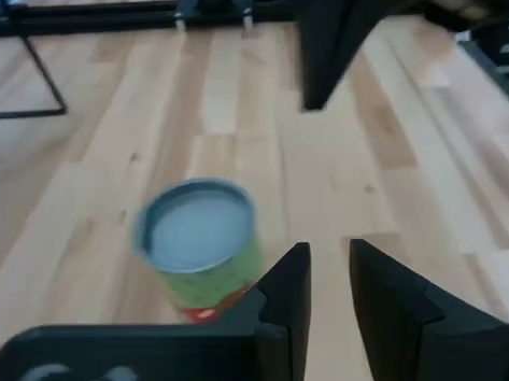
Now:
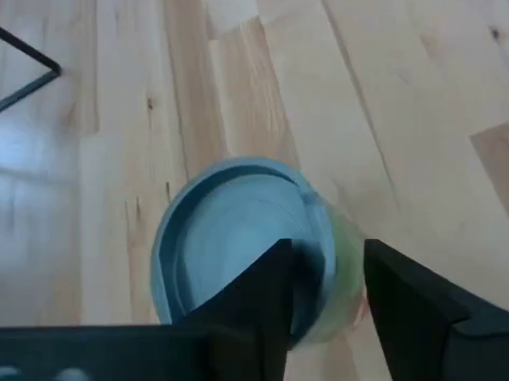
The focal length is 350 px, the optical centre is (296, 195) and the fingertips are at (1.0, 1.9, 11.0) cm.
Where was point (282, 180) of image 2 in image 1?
[239, 201]
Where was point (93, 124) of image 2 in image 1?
[78, 155]
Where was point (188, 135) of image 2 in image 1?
[156, 186]
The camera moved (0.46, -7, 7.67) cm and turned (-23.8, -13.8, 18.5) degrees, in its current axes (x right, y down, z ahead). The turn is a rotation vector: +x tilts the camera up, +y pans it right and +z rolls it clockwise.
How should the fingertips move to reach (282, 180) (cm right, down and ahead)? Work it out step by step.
Same point in image 1: (239, 201)
Lens distortion: small
Without the rotation = (239, 201) rotated by (23.8, 13.8, -18.5) degrees = (303, 56)
Shift in y = 56 − 180 = -124 px
Pixels from centre = 56 − 195 = -139 px
Depth = (focal length × move down − pixels from centre × move ahead) / shift = (350 × (-7) − (-139) × 7.67) / (-124) = (-2450 − (-1066.13)) / (-124) = -1383.87 / (-124) = 11.2 cm
Right of the camera = (x − centre x) × depth / focal length = (282 − 296) × 11.2 / 350 = -0.4 cm
Down from the camera = (y − centre y) × depth / focal length = (180 − 195) × 11.2 / 350 = -0.5 cm
Offset = (right, down, depth) − fingertips = (-0.4, -0.5, 11.2) − (1.0, 1.9, 11.0) = (-1.4, -2.4, 0.2) cm
Would the fingertips close on that exact spot? no
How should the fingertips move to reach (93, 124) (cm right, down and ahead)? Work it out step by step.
Same point in image 1: (78, 155)
Lens distortion: small
Without the rotation = (78, 155) rotated by (23.8, 13.8, -18.5) degrees = (142, 69)
Shift in y = 69 − 124 = -55 px
Pixels from centre = 69 − 195 = -126 px
Depth = (focal length × move down − pixels from centre × move ahead) / shift = (350 × (-7) − (-126) × 7.67) / (-55) = (-2450 − (-966.42)) / (-55) = -1483.58 / (-55) = 27.0 cm
Right of the camera ≈ -15.9 cm
Down from the camera ≈ -5.5 cm
Offset = (right, down, depth) − fingertips = (-15.9, -5.5, 27.0) − (1.0, 1.9, 11.0) = (-16.9, -7.4, 16.0) cm
Would the fingertips close on that exact spot? no
